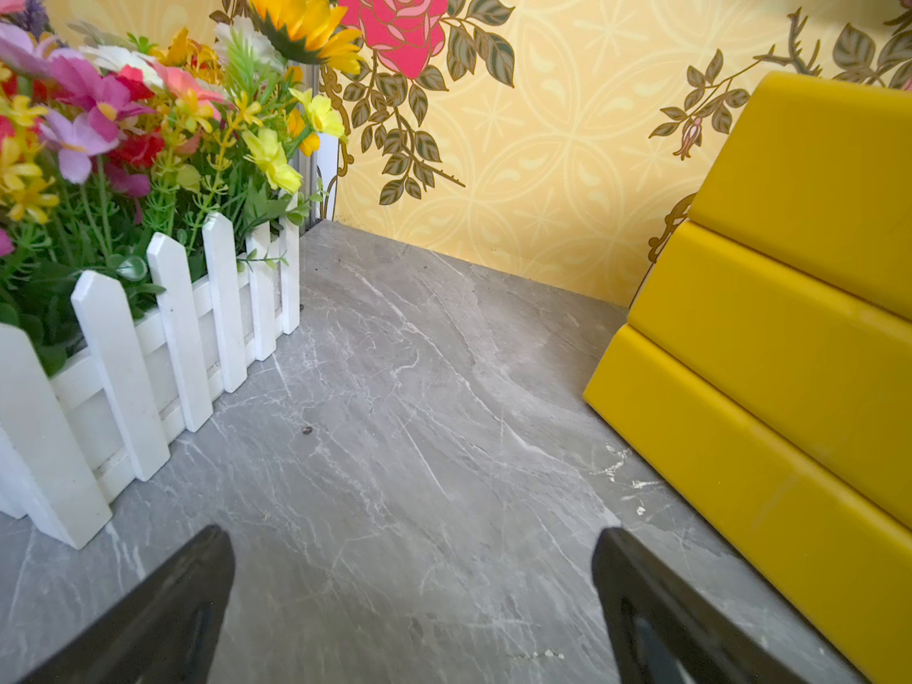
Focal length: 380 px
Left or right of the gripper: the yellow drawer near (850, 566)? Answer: right
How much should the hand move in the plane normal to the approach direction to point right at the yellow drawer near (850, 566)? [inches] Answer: right by 8.7 inches, down by 3.7 inches
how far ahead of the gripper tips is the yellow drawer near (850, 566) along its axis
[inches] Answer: 2.3 inches
